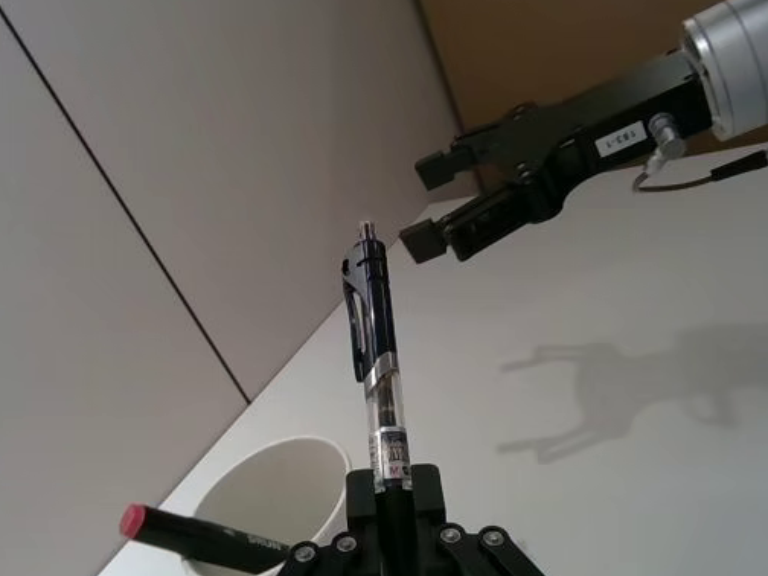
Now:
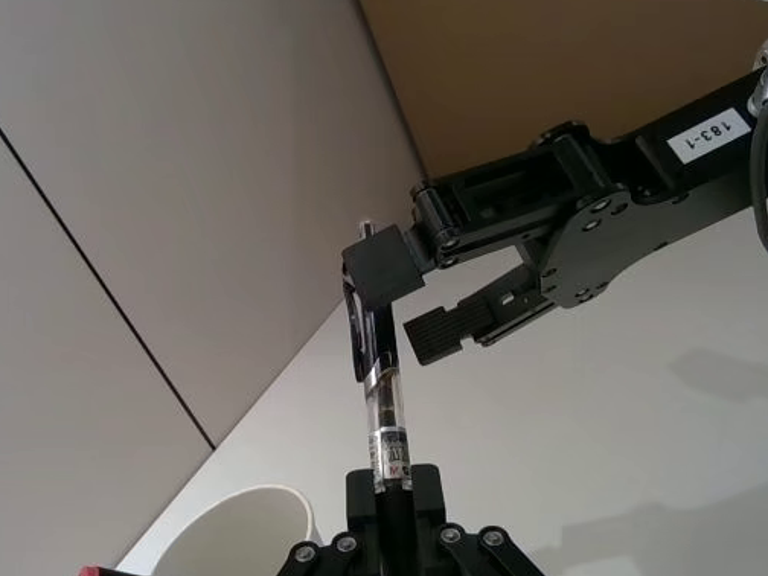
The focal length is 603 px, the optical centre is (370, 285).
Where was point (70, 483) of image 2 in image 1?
[115, 429]
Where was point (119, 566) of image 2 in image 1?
[163, 505]
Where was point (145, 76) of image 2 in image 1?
[185, 31]
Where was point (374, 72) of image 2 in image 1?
[414, 27]
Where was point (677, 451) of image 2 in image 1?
[713, 418]
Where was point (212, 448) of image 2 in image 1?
[247, 402]
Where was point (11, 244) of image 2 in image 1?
[57, 198]
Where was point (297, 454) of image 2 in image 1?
[332, 409]
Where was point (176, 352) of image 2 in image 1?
[214, 307]
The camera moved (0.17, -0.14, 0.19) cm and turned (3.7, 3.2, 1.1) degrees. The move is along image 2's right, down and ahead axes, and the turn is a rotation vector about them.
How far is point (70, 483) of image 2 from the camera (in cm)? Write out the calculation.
Match in image 1: (115, 429)
Lens distortion: small
With the camera's turn undone = (115, 429) rotated by (-3.7, -3.2, -1.1) degrees = (72, 481)
Shift in x = 72 - 70 = 2 px, too small to triangulate
Depth by eye ≈ 47.0 cm
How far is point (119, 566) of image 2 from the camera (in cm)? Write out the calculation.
Match in image 1: (163, 505)
Lens distortion: small
With the camera's turn undone = (163, 505) rotated by (-3.7, -3.2, -1.1) degrees = (123, 560)
Shift in y = 560 - 566 = -6 px, too small to triangulate
Depth by eye ≈ 48.7 cm
